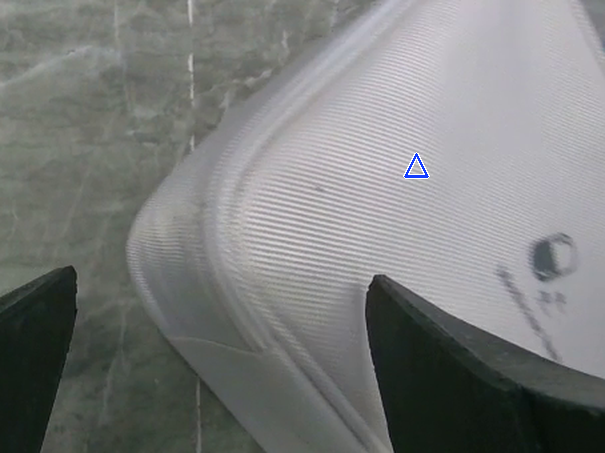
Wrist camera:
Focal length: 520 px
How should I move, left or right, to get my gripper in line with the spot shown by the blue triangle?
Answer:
right
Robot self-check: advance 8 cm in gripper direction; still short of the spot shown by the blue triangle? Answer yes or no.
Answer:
No
